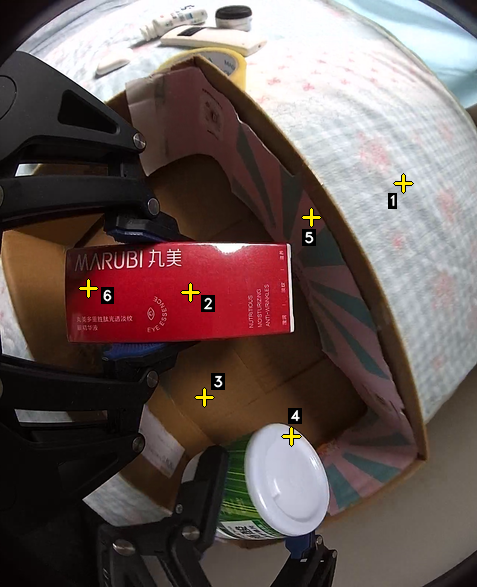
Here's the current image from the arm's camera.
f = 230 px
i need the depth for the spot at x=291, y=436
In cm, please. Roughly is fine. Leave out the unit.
11
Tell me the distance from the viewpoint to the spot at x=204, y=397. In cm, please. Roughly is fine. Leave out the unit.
18
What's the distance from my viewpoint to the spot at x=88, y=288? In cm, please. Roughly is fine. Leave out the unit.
7
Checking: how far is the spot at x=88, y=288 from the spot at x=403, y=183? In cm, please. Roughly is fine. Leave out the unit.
28
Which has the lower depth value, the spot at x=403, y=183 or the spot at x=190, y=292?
spot at x=190, y=292
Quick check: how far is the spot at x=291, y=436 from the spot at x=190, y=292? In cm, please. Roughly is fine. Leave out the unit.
9
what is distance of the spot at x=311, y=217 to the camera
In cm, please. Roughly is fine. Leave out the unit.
10
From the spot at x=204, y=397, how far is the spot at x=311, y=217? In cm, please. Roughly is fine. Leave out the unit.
17
